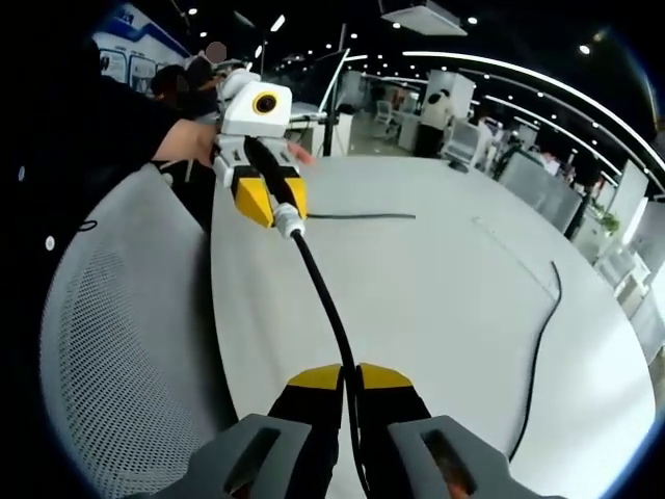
Identify the one closer to the camera: the point at x=209, y=366 or the gland @ x=287, y=221.
The closer one is the gland @ x=287, y=221.
I want to know how far the point at x=358, y=146 is from the camera. A rough figure will do.
The camera is 336 cm from the point at x=358, y=146.
Could you work out the distance between the gland @ x=287, y=221 and the point at x=308, y=314? A rough figure will do.
Roughly 13 cm in a straight line.
In this picture, how far from the camera is the point at x=502, y=283? A rough figure will do.
Approximately 33 cm.
what is distance of the point at x=445, y=318 to the camera
A rough figure will do.
I'd estimate 27 cm.
What distance separates the point at x=401, y=146 from the camera? A rough figure will do.
The point at x=401, y=146 sits about 368 cm away.
